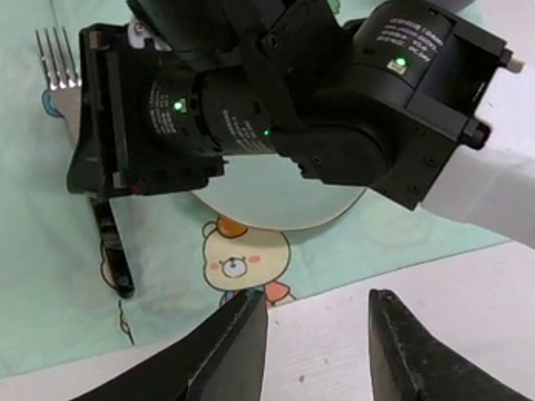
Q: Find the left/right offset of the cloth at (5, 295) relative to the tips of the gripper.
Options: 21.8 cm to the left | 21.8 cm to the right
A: 21.8 cm to the left
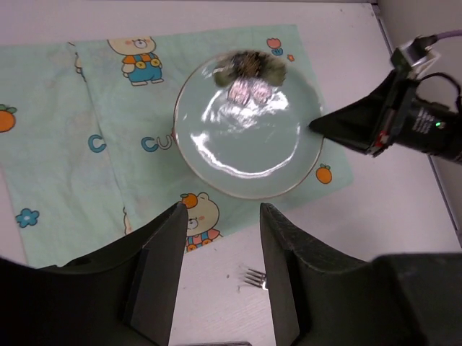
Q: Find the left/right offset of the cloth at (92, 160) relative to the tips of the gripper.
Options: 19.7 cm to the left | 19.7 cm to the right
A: 19.7 cm to the left
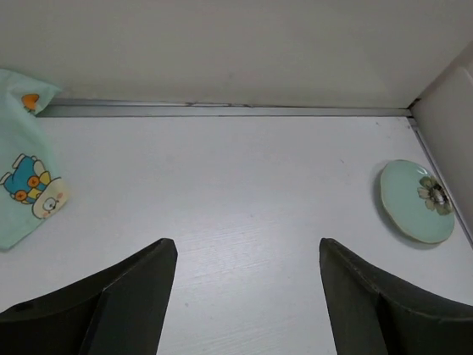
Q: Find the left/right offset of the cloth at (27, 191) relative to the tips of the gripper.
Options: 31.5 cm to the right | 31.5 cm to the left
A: 31.5 cm to the left
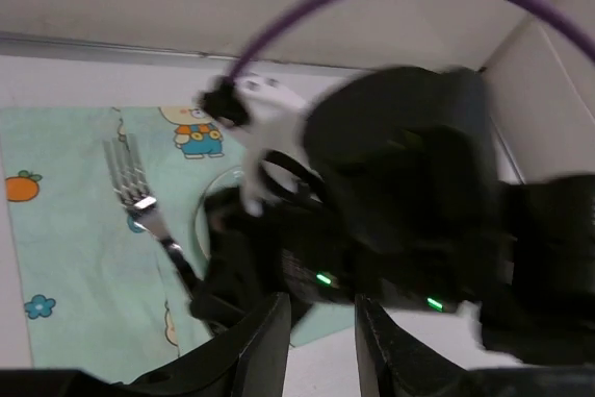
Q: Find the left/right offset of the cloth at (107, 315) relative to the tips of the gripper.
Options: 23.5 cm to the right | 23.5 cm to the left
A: 23.5 cm to the left
